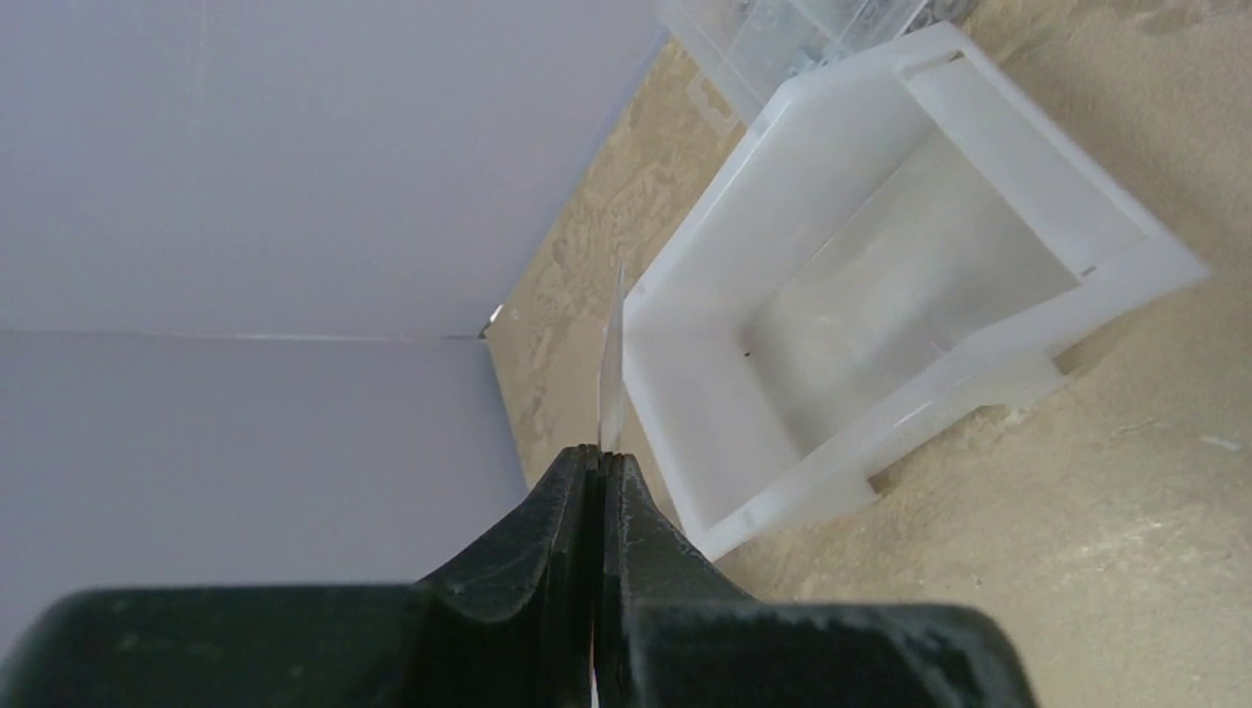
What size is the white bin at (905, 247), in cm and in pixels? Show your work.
True size: about 18.4 cm
Edges: (636, 408), (1072, 143)
Apparent size = sqrt((1072 - 636)^2 + (408 - 143)^2) = 510 px
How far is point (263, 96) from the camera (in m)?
0.343
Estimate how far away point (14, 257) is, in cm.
38.0
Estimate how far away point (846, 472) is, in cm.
20.6
